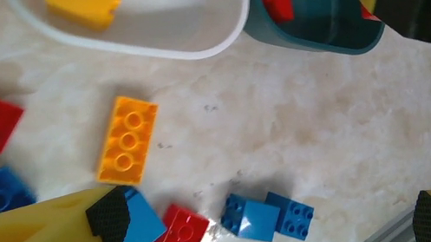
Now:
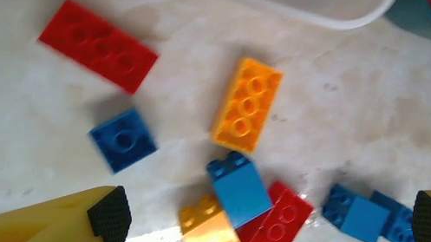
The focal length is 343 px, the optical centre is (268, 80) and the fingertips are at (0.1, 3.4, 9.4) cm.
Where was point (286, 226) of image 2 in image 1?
out of view
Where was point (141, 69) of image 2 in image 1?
[7, 126]
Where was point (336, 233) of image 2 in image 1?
[237, 239]
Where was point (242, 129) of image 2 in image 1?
[126, 163]
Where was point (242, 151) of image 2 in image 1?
[129, 184]
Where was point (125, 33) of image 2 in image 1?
out of view
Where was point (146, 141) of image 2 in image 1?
[23, 196]
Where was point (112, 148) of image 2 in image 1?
out of view
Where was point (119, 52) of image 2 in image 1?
out of view
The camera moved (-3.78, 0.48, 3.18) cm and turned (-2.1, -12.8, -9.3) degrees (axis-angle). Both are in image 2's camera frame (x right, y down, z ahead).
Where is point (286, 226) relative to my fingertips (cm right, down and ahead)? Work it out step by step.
Same point in image 1: out of view, so can't triangulate
Estimated depth ~ 25.9 cm
Right of the camera = (x - centre x) * depth / focal length = (286 - 268) * 25.9 / 343 = 1.4 cm
Down from the camera = (y - centre y) * depth / focal length = (226 - 80) * 25.9 / 343 = 11.0 cm
Offset = (right, down, depth) - fingertips = (1.4, 11.0, 25.9) - (0.1, 3.4, 9.4) = (1.3, 7.6, 16.5) cm
Between the fingers? no
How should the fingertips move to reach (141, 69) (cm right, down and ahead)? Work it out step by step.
Same point in image 1: (7, 126)
Lens distortion: too large to triangulate
Estimated depth ~ 22.2 cm
Right of the camera = (x - centre x) * depth / focal length = (141 - 268) * 22.2 / 343 = -8.2 cm
Down from the camera = (y - centre y) * depth / focal length = (69 - 80) * 22.2 / 343 = -0.7 cm
Offset = (right, down, depth) - fingertips = (-8.2, -0.7, 22.2) - (0.1, 3.4, 9.4) = (-8.3, -4.1, 12.8) cm
Between the fingers? no
